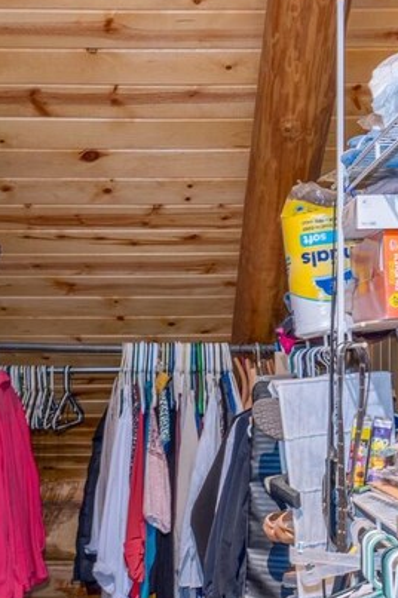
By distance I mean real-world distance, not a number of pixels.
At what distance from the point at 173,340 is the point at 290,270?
1673 mm

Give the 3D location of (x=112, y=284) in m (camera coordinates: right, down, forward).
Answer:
(-0.36, -0.05, 3.81)

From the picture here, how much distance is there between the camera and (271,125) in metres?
3.01

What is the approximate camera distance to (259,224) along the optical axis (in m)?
3.39

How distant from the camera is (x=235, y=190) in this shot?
11.2 feet

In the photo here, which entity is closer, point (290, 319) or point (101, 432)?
point (290, 319)

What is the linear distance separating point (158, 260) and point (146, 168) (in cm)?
48

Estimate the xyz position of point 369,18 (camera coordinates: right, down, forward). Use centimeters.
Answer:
(51, -83, 296)

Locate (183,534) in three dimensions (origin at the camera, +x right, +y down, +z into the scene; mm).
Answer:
(-62, 949, 3632)

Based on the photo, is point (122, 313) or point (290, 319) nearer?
point (290, 319)

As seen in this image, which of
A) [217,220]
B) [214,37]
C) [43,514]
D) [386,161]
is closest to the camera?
[386,161]

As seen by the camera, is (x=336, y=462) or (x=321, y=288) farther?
(x=321, y=288)

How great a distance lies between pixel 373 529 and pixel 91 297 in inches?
89.5

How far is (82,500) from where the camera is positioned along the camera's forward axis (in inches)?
169

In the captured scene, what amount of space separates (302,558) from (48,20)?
1.78m

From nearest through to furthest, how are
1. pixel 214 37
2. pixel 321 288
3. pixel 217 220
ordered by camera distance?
pixel 321 288 < pixel 214 37 < pixel 217 220

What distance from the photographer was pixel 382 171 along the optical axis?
207 centimetres

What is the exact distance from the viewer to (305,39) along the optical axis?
2790mm

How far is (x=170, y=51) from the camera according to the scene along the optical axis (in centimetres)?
302

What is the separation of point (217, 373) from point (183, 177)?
943 millimetres

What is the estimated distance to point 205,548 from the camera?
3.49 meters

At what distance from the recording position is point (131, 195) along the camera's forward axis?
135 inches

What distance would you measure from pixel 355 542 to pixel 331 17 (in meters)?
1.51
